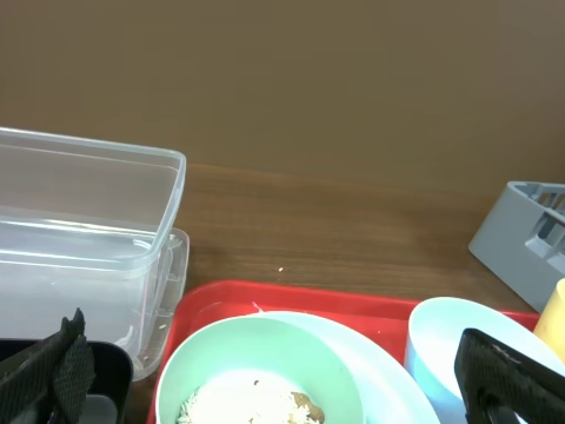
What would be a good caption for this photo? Pastel dishes on a red tray sit on a wooden surface beside a clear plastic container.
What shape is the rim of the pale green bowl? The rim of the bowl is round.
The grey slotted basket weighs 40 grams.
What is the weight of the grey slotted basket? 40 grams
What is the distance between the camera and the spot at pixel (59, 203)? 38.0 centimetres
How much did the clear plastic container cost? Can't tell from the photo.
